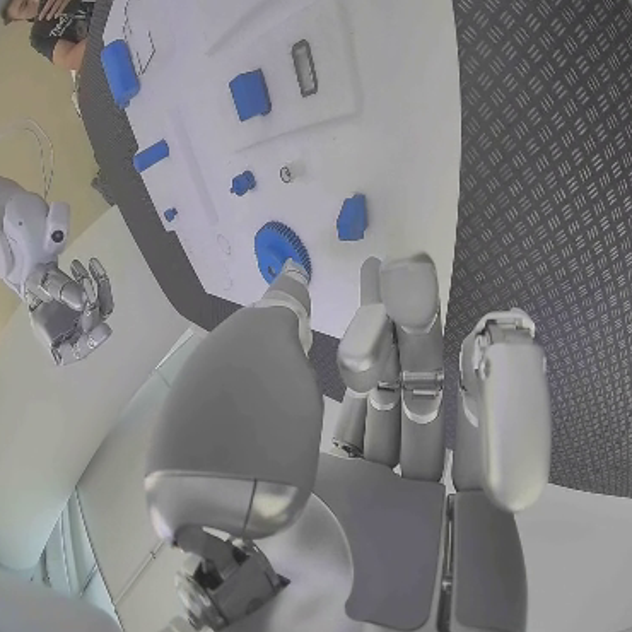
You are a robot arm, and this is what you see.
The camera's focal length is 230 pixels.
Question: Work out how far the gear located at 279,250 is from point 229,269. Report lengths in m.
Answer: about 0.126 m

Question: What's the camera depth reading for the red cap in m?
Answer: I can't find the red cap in this picture.

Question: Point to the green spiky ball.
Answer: I don't see the green spiky ball anywhere in the frame.

